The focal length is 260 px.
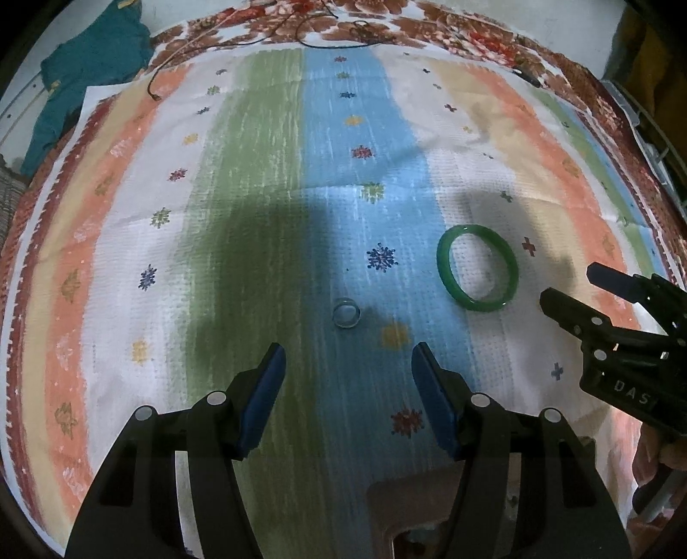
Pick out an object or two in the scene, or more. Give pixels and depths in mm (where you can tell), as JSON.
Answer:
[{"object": "green bangle", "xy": [477, 268]}, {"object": "striped cloth", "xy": [258, 181], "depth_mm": 211}, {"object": "small clear ring", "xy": [346, 314]}]

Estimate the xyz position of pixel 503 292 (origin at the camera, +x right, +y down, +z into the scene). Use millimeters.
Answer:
(126, 7, 188)

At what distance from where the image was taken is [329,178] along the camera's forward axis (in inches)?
8.50

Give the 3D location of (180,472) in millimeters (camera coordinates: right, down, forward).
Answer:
(-115, 129, 118)

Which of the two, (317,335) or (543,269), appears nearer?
(317,335)

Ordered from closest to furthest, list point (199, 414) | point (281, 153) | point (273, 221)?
point (199, 414)
point (273, 221)
point (281, 153)

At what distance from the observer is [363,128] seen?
24.6 centimetres

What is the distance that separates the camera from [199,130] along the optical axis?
0.23 m

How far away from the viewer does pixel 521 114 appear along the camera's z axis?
310 millimetres

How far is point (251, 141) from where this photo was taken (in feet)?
0.76

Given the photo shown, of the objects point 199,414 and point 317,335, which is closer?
point 199,414

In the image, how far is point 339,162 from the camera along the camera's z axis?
0.22 metres

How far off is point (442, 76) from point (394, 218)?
34.3 centimetres

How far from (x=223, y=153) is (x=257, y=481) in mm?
284

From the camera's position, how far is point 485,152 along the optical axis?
0.25 metres

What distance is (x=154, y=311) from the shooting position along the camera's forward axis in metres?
0.16

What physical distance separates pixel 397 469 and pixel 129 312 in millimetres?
230
